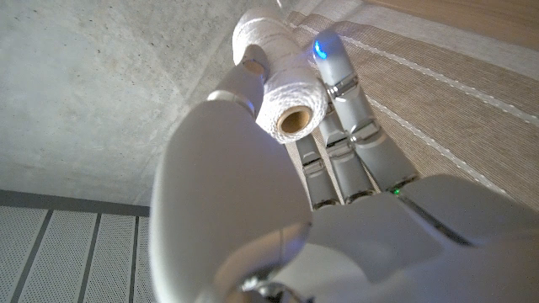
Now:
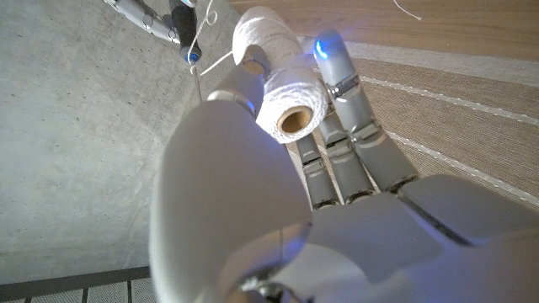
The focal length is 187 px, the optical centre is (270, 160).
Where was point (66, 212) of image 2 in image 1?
[85, 143]
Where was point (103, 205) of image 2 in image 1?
[119, 144]
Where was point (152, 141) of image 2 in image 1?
[171, 91]
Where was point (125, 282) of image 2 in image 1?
[133, 216]
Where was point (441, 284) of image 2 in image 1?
moved
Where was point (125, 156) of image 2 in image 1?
[143, 100]
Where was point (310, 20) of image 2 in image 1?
out of view
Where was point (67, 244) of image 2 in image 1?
[85, 172]
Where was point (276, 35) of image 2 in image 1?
moved
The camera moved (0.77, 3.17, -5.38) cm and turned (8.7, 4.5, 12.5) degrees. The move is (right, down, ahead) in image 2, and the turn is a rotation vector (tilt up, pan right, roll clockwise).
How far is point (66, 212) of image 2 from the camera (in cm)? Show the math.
Same point in image 1: (85, 143)
Lens distortion: small
With the camera's turn undone = (85, 143) rotated by (-8.7, -4.5, -12.5) degrees = (54, 217)
Disparity in x = 54 − 66 = -12 px
Pixels from centre = 54 − 270 = -216 px
Depth = (focal length × move right − pixels from centre × move ahead) ÷ disparity = (187 × 0.77 − (-216) × (-5.38)) ÷ (-12) = (143.99 − 1162.08) ÷ (-12) = -1018.09 ÷ (-12) = 84.8 cm
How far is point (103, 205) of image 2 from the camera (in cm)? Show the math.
Same point in image 1: (119, 144)
Lens distortion: small
With the camera's turn undone = (119, 144) rotated by (-8.7, -4.5, -12.5) degrees = (94, 210)
Disparity in x = 94 − 103 = -9 px, too small to triangulate
Depth by eye ≈ 92.7 cm
